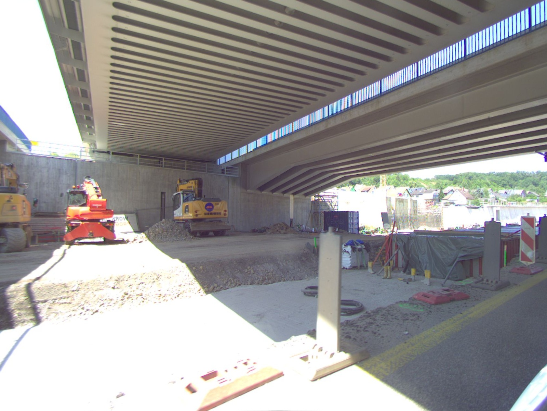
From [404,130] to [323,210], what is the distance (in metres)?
24.3

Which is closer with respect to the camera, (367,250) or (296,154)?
(367,250)

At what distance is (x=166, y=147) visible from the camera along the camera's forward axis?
28721 mm

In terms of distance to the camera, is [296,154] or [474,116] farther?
[296,154]

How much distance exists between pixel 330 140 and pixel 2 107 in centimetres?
2116

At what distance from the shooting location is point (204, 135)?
24728 mm

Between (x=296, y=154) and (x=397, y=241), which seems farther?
(x=296, y=154)

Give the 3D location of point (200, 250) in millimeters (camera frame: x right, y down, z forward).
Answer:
(-3172, 1883, 14895)

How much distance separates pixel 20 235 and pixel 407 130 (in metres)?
18.7

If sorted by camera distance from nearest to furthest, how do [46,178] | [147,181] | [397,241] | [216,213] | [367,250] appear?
[397,241], [367,250], [216,213], [46,178], [147,181]

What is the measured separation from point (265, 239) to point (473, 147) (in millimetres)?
13405

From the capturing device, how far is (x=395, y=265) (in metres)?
12.9

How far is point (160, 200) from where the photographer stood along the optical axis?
30446 mm

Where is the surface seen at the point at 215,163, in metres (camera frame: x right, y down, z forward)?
(-6.00, -4.22, 35.26)

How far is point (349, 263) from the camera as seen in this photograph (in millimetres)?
13241

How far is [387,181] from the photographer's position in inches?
3085

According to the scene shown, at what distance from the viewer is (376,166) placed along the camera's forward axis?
28.9 m

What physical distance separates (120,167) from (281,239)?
16.1m

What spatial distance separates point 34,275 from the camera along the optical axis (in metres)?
9.25

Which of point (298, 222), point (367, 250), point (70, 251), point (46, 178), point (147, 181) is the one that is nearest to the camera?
point (367, 250)

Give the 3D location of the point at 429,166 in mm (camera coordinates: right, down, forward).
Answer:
(12349, -2945, 26457)

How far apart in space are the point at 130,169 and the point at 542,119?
27729mm

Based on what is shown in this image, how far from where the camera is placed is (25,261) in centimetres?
1264
